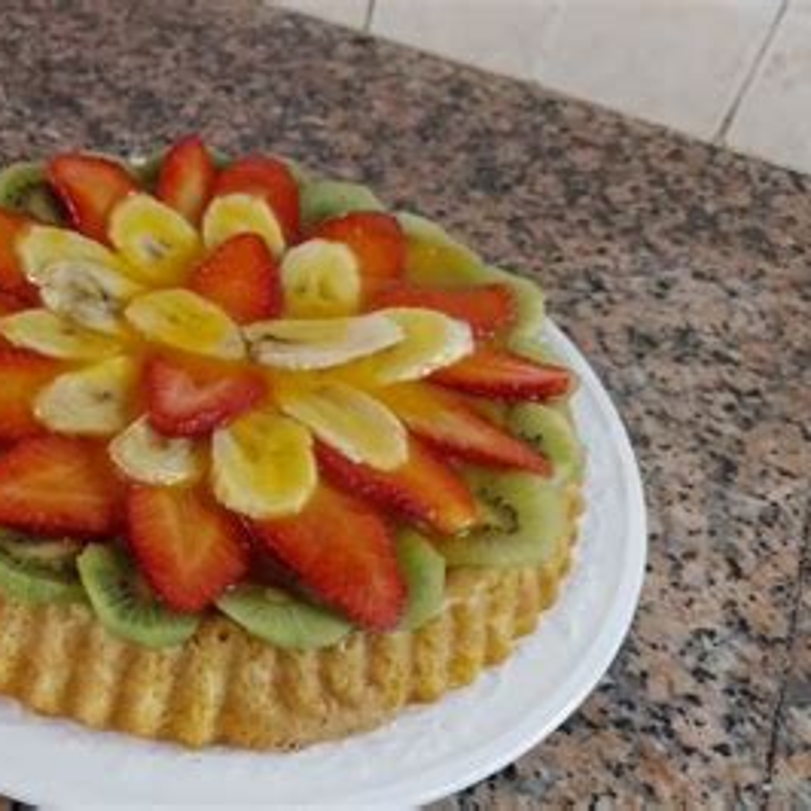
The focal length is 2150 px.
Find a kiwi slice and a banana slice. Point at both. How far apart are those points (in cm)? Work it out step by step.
Kiwi slice: at (282, 617), depth ≈ 68.7 cm
Banana slice: at (318, 339), depth ≈ 74.8 cm
Gap across the image ≈ 9.2 cm
Depth gap = 74.8 - 68.7 = 6.1 cm
Straight-line distance = sqrt(gap across the image^2 + depth gap^2) = sqrt(9.2^2 + 6.1^2) = 11.0 cm
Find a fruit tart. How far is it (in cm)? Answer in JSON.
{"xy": [196, 449], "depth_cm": 71.5}
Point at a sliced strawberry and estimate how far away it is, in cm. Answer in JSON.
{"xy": [458, 428], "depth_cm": 74.1}
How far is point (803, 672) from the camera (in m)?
0.799
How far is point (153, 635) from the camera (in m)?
0.681
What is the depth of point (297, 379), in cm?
74.0
